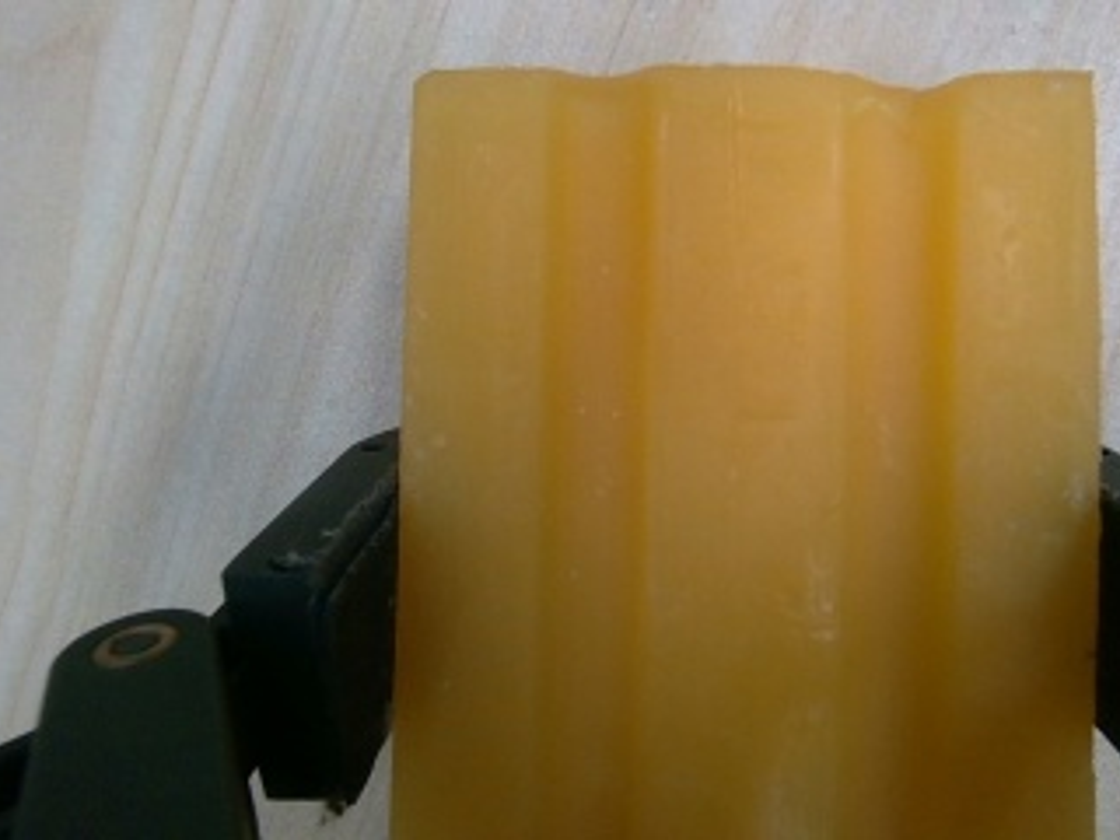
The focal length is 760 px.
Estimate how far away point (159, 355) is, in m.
0.110
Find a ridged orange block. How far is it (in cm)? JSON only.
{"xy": [750, 421], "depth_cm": 6.9}
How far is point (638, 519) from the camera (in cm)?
7.0
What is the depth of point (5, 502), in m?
0.110
